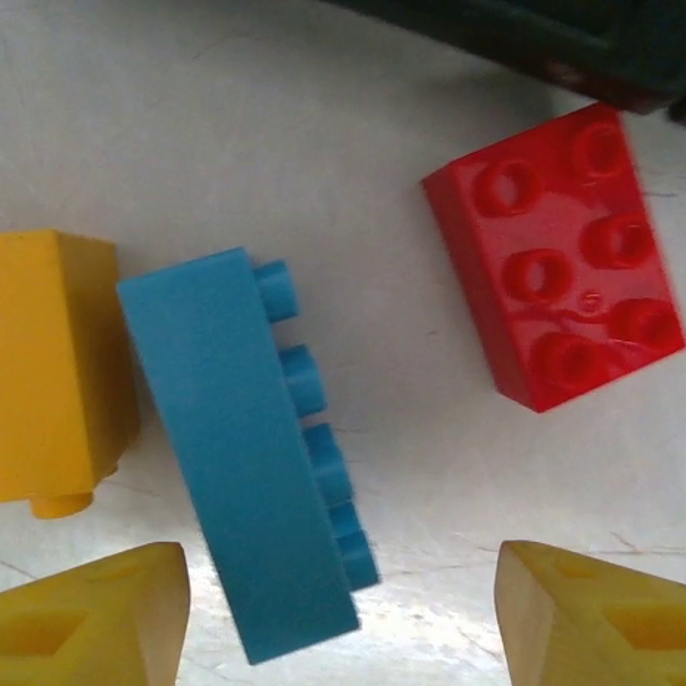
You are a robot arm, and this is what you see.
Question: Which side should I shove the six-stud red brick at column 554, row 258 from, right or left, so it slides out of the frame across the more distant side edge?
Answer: right

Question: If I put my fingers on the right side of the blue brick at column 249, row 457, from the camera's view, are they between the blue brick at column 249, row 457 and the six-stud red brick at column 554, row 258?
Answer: yes

